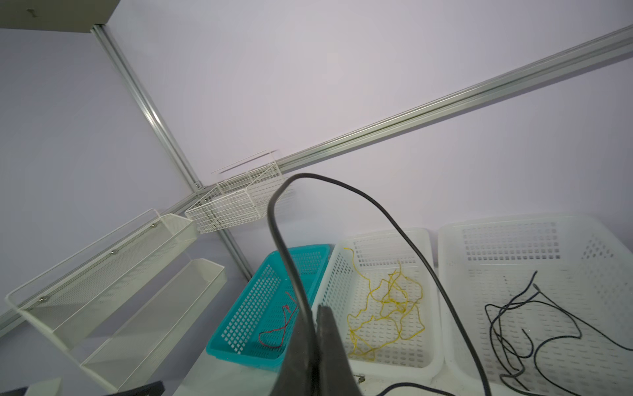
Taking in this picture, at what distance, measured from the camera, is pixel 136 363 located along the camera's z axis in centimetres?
56.4

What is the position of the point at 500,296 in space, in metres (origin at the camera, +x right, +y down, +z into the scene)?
(0.396, 0.206, 0.465)

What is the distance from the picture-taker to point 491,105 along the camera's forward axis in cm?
43.1

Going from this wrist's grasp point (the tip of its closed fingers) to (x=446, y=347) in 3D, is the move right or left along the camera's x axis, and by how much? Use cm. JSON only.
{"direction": "right", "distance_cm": 20.8}

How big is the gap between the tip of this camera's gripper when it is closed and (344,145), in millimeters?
489

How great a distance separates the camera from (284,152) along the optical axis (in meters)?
0.642

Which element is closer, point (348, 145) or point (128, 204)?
point (348, 145)

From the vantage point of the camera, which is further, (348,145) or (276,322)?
(276,322)

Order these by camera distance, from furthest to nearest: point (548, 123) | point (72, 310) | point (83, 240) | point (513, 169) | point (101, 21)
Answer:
1. point (101, 21)
2. point (83, 240)
3. point (72, 310)
4. point (513, 169)
5. point (548, 123)

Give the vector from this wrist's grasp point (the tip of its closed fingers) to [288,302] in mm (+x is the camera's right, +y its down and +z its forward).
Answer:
(-75, 284, 622)

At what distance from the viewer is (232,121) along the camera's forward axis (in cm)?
65.5

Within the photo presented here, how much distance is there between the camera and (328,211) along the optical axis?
68.3 centimetres

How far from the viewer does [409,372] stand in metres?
0.335

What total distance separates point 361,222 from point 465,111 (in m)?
0.357

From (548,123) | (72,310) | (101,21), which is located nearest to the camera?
(548,123)

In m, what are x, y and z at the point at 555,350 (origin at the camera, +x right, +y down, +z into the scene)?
(0.397, 0.243, 0.362)

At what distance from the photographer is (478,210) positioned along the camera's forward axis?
52.6 centimetres

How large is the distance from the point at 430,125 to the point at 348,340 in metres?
0.495

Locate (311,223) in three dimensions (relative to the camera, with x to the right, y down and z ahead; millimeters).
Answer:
(-3, 100, 731)

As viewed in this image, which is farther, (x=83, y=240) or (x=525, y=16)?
(x=83, y=240)

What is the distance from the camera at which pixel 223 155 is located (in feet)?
2.390

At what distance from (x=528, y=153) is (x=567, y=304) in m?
0.270

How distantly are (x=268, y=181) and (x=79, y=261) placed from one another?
1.627ft

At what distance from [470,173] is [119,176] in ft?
3.045

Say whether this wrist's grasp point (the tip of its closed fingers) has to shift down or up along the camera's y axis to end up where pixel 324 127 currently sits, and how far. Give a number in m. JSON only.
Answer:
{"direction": "up", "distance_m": 0.204}

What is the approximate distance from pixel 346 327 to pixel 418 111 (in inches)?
19.68

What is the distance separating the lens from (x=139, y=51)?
65.8 centimetres
